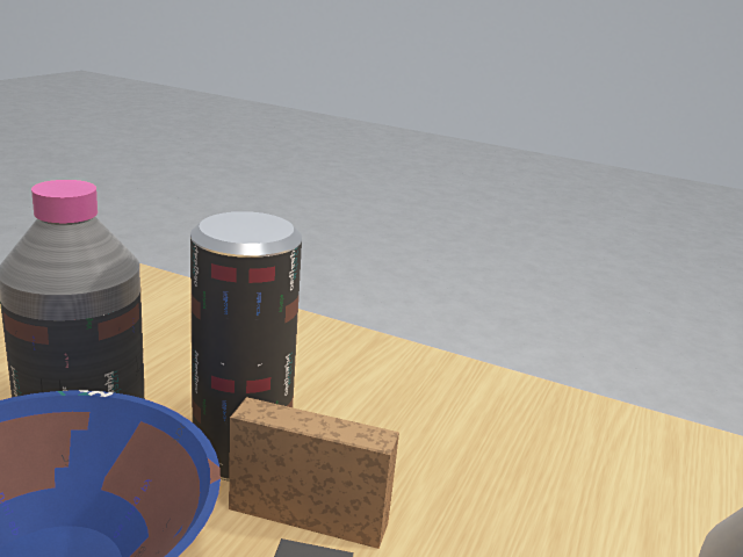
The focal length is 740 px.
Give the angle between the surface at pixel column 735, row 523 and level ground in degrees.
65
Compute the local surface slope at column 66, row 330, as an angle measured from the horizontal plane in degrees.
90
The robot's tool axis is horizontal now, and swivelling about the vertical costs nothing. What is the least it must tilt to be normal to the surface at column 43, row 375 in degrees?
0
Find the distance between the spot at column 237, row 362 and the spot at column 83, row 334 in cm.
8.0
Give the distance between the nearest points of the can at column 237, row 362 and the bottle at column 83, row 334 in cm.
3.5
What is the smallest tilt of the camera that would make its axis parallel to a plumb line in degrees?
67
